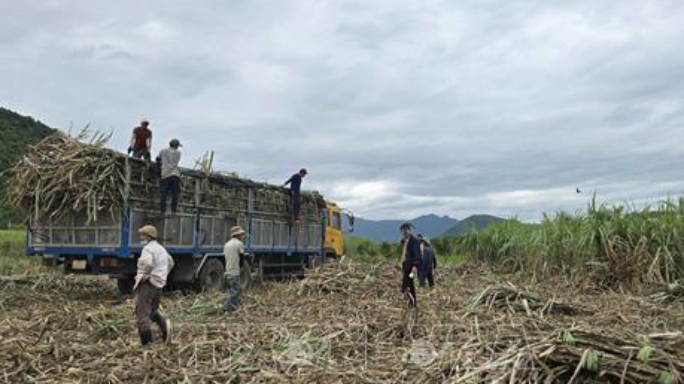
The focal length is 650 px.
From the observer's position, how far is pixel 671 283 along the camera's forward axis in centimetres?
1011

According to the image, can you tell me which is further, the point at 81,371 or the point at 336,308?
the point at 336,308

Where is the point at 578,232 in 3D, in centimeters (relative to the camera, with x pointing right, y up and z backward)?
(467, -81, -1274)

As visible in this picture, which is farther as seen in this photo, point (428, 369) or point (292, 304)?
point (292, 304)

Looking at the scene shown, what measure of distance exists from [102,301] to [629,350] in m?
9.87

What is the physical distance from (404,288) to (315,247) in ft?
28.6

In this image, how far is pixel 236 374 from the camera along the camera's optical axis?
521 cm

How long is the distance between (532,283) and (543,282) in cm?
43

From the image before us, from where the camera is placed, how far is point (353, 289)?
1197 cm

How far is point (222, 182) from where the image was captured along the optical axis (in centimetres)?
1362

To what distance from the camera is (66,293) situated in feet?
43.1

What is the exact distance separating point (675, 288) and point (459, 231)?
13.8 m

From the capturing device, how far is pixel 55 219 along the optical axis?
11.9 metres

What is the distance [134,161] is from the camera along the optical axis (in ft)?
38.2

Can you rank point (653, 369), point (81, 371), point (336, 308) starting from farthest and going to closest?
point (336, 308) → point (81, 371) → point (653, 369)

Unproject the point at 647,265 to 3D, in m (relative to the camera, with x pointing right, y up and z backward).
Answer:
(5.30, -1.28, -11.19)

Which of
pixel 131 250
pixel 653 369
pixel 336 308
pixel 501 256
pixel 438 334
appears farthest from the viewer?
pixel 501 256

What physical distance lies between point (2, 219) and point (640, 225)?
35.8m

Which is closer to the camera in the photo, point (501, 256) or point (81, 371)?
point (81, 371)

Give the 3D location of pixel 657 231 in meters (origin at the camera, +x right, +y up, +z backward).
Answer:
(5.71, -0.72, -11.68)

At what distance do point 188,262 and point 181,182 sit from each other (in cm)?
161

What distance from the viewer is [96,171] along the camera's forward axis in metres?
11.3

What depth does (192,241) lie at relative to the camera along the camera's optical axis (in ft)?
42.0
